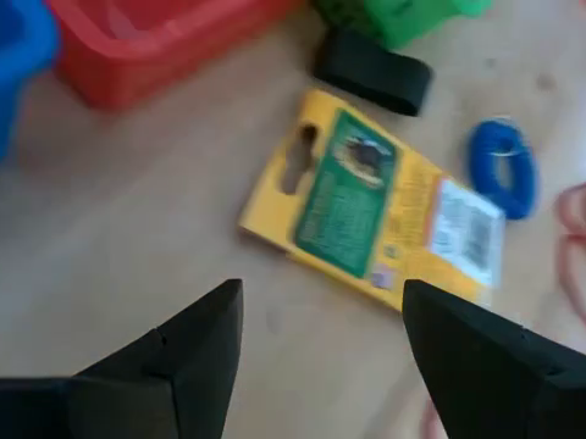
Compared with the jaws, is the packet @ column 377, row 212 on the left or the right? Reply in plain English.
The side of the gripper that the packet @ column 377, row 212 is on is the right.

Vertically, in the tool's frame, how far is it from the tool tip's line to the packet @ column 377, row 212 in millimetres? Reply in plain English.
According to the wrist camera, the packet @ column 377, row 212 sits relative to the claw's center line at 7 millimetres up.

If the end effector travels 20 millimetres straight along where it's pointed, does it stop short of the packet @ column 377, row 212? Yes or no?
yes

